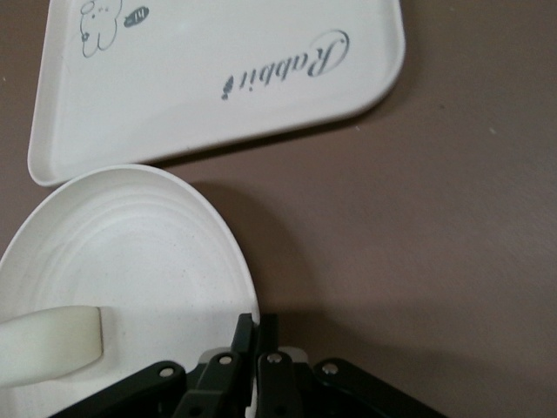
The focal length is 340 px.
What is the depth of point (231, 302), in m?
0.178
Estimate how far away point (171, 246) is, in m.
0.199
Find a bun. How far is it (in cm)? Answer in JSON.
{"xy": [48, 340], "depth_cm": 17.9}
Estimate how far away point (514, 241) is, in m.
0.145
